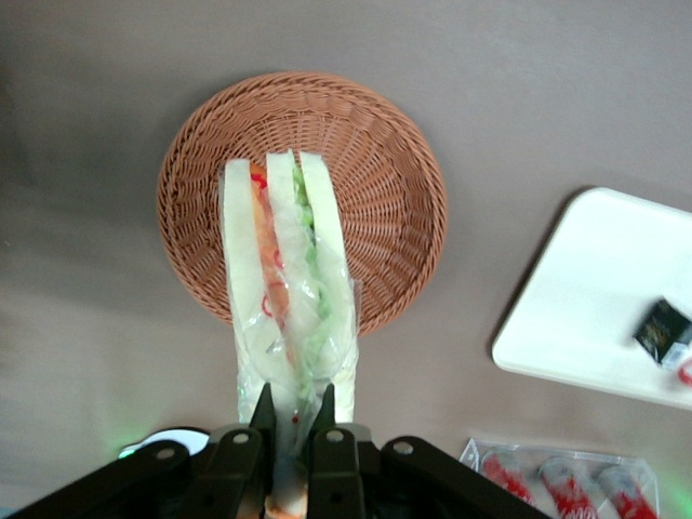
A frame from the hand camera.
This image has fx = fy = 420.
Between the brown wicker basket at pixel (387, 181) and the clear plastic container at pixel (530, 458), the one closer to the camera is the brown wicker basket.
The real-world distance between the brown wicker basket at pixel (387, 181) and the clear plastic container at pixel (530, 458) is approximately 20.5 inches.
